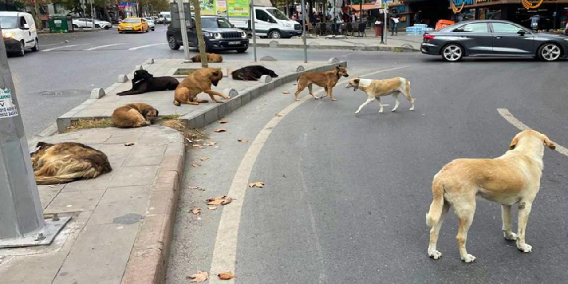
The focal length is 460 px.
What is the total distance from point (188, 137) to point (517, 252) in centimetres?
473

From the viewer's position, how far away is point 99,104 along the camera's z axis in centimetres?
880

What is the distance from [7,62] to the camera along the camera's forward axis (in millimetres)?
3375

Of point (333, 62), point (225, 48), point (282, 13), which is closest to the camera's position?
point (333, 62)

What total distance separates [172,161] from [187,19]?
12.7m

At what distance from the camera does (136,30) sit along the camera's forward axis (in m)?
44.7

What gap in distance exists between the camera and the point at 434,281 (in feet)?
10.5

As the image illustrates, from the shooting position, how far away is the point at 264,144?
6.62 m

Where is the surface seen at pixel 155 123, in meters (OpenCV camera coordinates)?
(-2.06, -0.30, 7.34)

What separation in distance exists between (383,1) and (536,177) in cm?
2268

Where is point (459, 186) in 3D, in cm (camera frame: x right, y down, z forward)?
(120, 31, 313)

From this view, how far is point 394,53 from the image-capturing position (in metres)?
20.8

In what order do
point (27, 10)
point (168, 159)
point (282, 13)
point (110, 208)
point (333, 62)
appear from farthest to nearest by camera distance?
point (27, 10) → point (282, 13) → point (333, 62) → point (168, 159) → point (110, 208)

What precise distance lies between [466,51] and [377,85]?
33.6ft

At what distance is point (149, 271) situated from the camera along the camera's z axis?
9.93 ft

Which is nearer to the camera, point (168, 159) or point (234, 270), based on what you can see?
point (234, 270)

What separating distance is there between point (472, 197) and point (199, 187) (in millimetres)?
2911

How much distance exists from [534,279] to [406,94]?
5591mm

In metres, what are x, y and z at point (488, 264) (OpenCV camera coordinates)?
(1.51, 0.91, 3.38)

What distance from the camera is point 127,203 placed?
414 centimetres

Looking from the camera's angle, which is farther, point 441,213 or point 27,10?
point 27,10

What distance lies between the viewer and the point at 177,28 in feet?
66.9

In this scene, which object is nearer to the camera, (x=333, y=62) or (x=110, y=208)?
(x=110, y=208)
